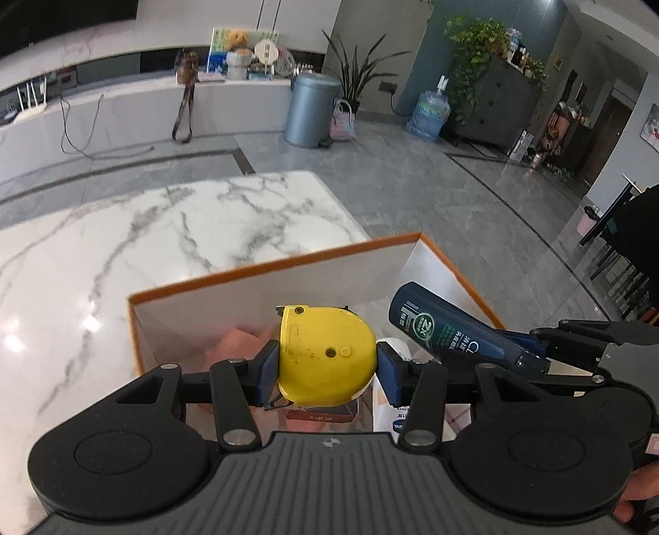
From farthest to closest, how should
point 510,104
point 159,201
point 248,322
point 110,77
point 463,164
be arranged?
1. point 510,104
2. point 463,164
3. point 110,77
4. point 159,201
5. point 248,322

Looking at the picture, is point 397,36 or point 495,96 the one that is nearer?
point 397,36

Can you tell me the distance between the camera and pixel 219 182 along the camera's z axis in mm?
485

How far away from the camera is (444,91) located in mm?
2036

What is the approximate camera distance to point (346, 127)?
165.8 cm

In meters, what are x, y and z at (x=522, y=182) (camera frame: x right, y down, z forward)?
(1.749, -0.841, 2.325)

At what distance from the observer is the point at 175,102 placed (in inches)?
46.94

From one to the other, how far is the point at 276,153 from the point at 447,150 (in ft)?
4.85

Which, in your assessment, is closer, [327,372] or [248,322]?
[327,372]

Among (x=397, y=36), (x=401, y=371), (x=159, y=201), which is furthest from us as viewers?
(x=397, y=36)

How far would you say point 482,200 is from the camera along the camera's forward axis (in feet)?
5.60

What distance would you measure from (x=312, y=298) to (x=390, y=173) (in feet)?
4.75

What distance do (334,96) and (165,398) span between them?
1622 mm

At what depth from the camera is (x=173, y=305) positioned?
0.684 feet

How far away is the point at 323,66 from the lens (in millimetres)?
1639

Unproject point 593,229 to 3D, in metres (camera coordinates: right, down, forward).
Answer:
(2.197, -0.382, 1.853)

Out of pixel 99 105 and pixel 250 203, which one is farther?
pixel 99 105

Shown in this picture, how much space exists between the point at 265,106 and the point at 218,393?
5.593 ft

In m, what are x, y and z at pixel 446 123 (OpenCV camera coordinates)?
(0.992, -1.293, 2.276)

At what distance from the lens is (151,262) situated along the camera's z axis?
34.0 cm

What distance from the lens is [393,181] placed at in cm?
152.8

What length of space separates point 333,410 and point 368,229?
1.02 m

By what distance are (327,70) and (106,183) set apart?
147.8 cm
